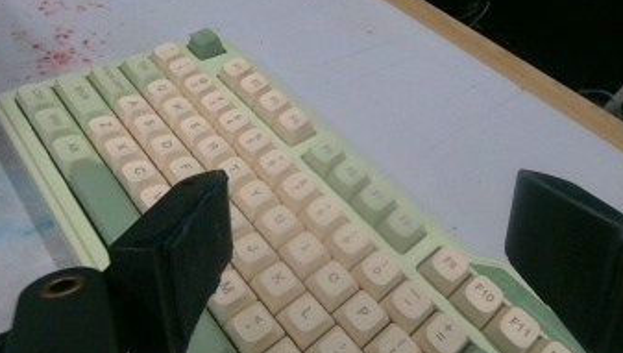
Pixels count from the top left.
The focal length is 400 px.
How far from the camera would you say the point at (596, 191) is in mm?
287 mm
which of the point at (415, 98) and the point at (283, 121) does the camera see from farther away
the point at (415, 98)
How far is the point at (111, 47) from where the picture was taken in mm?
312 mm
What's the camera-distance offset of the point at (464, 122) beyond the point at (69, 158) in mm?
120 mm
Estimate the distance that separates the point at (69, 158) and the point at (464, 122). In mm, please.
271 mm
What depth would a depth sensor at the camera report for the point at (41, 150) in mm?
209 mm
